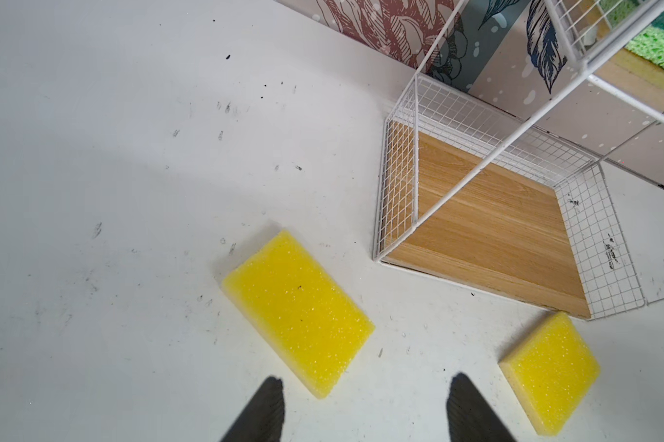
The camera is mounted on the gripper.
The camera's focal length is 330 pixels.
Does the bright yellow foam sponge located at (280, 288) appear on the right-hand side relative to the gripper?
nope
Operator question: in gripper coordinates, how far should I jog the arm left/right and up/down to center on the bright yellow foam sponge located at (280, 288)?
Move the gripper 6.6cm left and 9.4cm down.
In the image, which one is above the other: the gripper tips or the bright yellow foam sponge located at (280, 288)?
The bright yellow foam sponge located at (280, 288) appears above the gripper tips in the image.
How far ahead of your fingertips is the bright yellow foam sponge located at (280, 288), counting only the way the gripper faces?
15.1cm from the fingertips.
